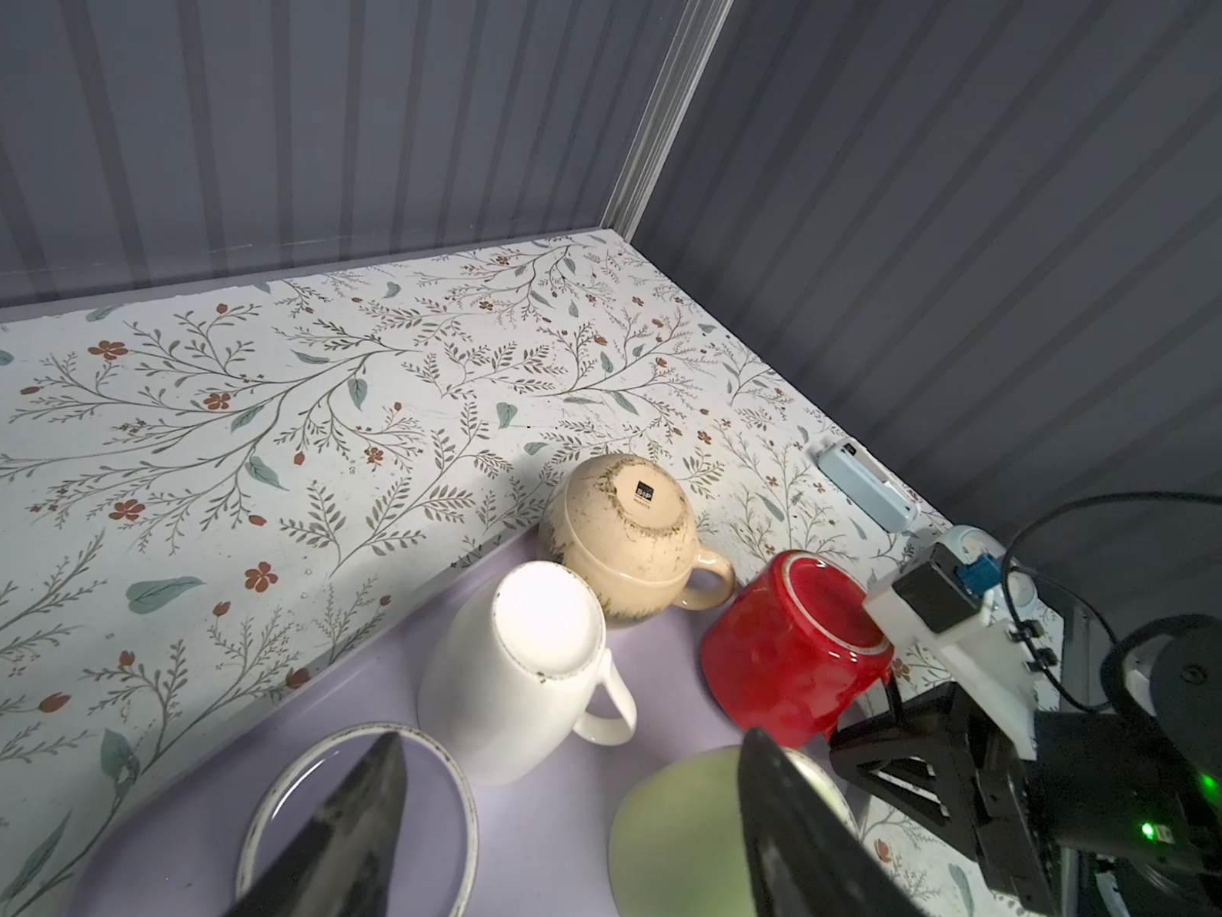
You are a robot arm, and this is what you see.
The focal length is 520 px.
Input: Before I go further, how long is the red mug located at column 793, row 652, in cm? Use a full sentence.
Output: Measured end to end, the red mug located at column 793, row 652 is approximately 11.3 cm.
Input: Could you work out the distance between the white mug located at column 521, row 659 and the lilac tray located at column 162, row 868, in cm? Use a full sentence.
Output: The estimated distance from the lilac tray located at column 162, row 868 to the white mug located at column 521, row 659 is 16.6 cm.
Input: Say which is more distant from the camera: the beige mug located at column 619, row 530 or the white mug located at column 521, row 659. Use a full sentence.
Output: Of the beige mug located at column 619, row 530 and the white mug located at column 521, row 659, the one sitting further away is the beige mug.
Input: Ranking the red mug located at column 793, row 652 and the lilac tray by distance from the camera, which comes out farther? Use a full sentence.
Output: Comparing how far the red mug located at column 793, row 652 and the lilac tray are from the camera, the farther is the red mug.
